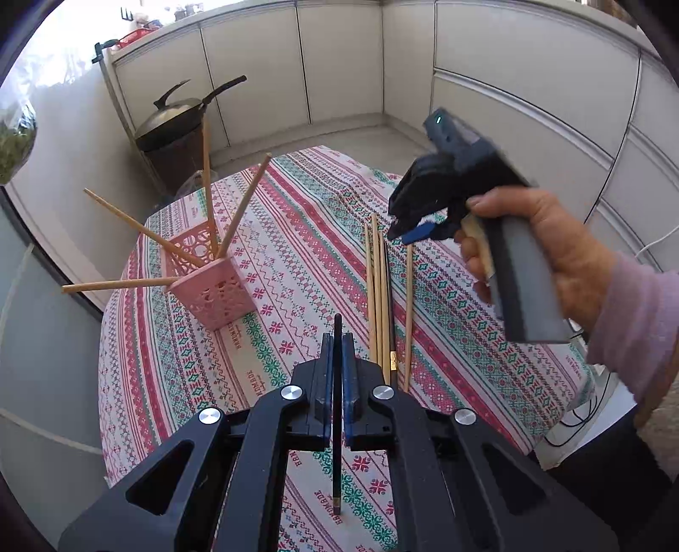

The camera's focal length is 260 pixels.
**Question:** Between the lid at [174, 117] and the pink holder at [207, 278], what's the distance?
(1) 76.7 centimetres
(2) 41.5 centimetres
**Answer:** 1

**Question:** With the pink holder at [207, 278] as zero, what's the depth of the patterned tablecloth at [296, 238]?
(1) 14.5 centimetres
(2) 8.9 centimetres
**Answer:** 1

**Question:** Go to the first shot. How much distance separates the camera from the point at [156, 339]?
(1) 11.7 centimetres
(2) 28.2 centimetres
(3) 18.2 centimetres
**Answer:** 2

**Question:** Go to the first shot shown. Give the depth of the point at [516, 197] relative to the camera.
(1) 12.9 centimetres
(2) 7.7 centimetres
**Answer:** 1

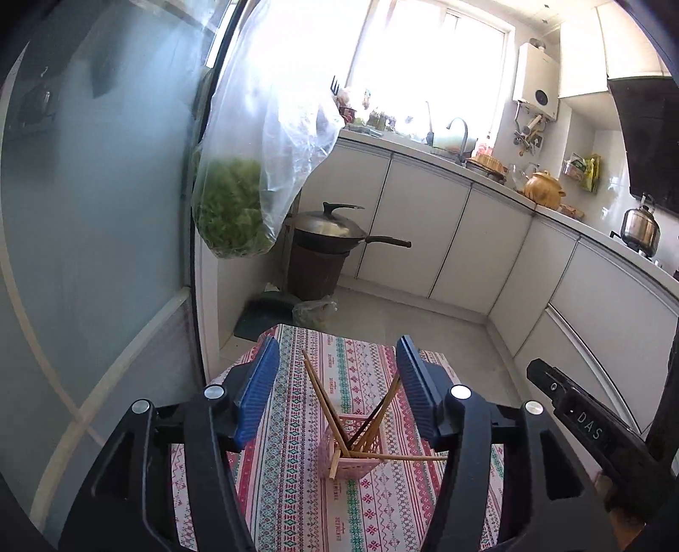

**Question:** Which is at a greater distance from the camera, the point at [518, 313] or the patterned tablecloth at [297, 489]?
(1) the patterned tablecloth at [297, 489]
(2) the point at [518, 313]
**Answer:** 2

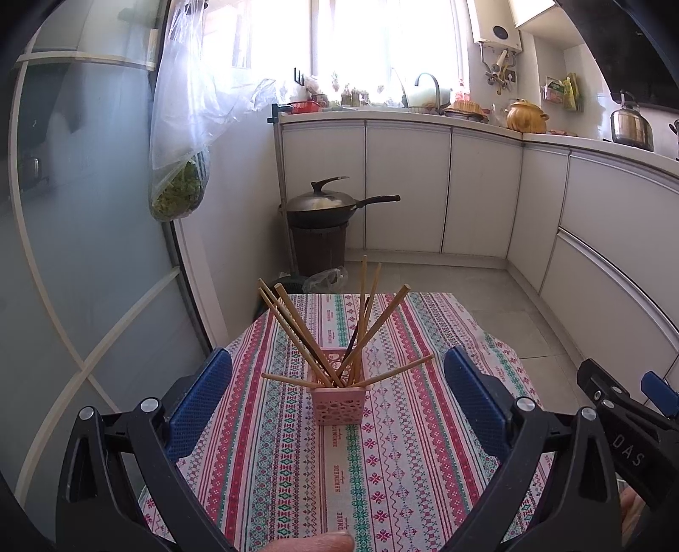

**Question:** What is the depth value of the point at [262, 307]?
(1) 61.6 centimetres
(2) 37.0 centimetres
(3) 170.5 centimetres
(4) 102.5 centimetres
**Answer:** 4

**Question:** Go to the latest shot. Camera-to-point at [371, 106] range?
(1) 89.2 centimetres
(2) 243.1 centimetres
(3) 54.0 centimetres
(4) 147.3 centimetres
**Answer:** 4

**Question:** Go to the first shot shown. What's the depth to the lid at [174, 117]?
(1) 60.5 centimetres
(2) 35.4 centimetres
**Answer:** 1

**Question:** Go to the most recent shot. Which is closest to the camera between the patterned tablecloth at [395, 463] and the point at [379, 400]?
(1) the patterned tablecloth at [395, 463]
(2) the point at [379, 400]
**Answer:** 1

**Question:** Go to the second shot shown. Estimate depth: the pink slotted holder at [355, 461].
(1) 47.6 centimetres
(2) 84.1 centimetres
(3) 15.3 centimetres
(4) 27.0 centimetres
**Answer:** 4

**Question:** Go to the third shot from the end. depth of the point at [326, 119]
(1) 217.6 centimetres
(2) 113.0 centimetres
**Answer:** 2

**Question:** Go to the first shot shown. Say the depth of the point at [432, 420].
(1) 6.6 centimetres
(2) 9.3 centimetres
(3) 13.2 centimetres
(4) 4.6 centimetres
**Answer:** 1

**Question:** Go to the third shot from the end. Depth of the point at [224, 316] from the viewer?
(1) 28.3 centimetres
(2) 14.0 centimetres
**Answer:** 1

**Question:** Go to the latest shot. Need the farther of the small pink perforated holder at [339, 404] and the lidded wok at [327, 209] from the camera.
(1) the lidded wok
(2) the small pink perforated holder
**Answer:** 1

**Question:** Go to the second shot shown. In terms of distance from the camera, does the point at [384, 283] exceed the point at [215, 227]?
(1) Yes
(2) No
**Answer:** 1

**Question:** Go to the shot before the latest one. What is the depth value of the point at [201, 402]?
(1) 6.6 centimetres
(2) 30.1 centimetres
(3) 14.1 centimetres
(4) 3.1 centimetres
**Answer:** 1

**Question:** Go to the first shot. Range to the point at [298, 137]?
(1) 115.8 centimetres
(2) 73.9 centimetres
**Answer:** 1

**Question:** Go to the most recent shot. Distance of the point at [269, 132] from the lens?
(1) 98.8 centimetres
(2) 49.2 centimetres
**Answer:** 1

